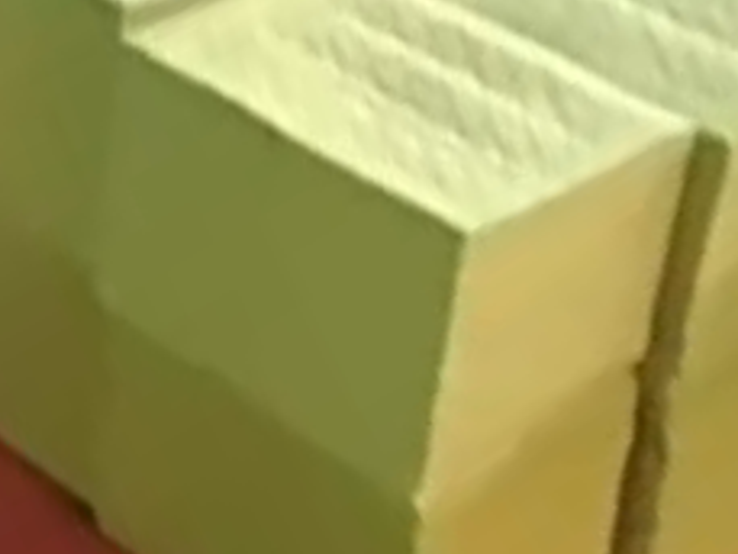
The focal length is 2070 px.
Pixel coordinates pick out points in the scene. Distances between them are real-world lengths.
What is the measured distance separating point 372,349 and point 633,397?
0.123 m

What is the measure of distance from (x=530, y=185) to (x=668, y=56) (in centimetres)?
10.1

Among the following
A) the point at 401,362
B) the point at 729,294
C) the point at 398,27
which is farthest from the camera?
the point at 729,294

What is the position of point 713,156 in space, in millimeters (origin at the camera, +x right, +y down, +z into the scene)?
(110, -39, 680)

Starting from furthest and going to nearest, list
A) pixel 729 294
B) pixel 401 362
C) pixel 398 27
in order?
pixel 729 294
pixel 398 27
pixel 401 362

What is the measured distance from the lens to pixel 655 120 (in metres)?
0.691

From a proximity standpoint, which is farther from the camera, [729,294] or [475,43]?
[729,294]

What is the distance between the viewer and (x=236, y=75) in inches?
26.56

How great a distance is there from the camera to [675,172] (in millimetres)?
685

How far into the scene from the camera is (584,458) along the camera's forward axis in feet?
2.482

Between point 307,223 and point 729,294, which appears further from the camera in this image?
point 729,294

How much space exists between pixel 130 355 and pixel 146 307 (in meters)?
0.025

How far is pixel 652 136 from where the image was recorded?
2.240ft

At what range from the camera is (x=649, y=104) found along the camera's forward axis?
2.295 ft

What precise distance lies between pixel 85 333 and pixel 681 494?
25.5 centimetres

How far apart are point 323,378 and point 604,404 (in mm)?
120

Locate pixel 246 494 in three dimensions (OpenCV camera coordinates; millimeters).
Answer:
(-43, 76, 721)

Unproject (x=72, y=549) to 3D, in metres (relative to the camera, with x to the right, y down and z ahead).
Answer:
(-0.115, 0.106, 0.793)

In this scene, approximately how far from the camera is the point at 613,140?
0.672 metres

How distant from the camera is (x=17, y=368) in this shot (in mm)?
792

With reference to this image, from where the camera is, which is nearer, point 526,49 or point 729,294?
point 526,49

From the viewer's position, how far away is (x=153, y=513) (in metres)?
0.763
